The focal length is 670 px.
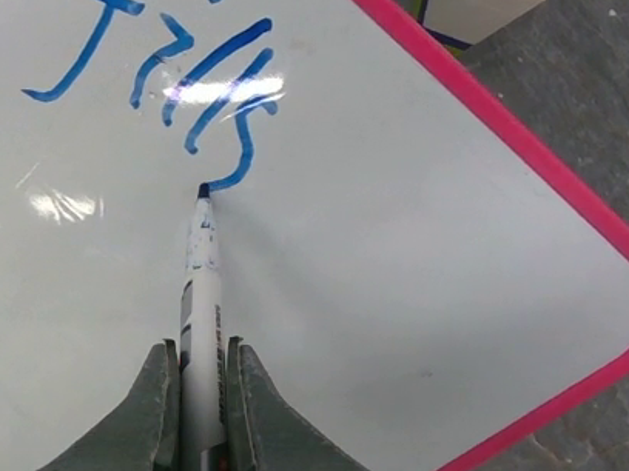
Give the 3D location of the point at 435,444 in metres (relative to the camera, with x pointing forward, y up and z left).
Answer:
(0.212, -0.066, -0.037)

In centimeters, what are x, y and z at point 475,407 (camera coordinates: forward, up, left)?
(20.5, -5.2, -4.7)

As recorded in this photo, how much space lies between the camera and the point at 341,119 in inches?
6.79

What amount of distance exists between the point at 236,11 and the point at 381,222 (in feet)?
0.21

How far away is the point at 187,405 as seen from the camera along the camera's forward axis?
9.9cm

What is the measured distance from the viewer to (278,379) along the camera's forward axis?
20.7 centimetres

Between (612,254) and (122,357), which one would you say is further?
(122,357)

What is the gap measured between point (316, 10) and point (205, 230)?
2.29 inches

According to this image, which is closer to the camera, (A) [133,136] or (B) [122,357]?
(A) [133,136]

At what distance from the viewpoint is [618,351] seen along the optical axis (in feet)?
0.63

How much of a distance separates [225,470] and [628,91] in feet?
1.42

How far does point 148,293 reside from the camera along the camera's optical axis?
0.652ft

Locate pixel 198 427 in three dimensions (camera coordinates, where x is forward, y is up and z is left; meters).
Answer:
(0.091, -0.027, 0.016)

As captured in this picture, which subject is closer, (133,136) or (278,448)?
(278,448)

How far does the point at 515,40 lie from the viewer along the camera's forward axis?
420 mm

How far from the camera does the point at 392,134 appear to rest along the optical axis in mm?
173

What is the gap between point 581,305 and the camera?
0.19 m

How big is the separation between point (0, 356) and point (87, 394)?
0.108 feet

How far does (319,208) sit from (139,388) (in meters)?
0.09

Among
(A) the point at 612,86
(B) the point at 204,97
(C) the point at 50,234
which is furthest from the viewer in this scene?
(A) the point at 612,86

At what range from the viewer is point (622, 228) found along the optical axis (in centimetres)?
17.9

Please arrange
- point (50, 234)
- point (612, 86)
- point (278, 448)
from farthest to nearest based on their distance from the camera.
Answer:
point (612, 86), point (50, 234), point (278, 448)

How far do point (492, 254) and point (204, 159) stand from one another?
0.08 m
